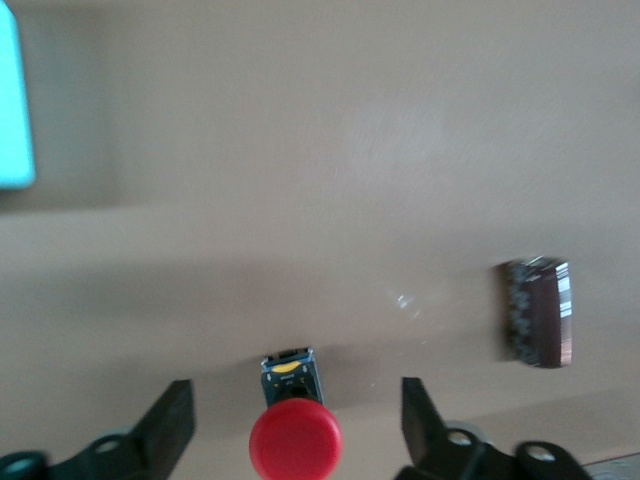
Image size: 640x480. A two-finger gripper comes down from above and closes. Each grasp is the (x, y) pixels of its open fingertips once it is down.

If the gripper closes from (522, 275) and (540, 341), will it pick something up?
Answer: No

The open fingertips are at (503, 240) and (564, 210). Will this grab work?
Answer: No

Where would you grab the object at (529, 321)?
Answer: [[527, 375], [528, 241]]

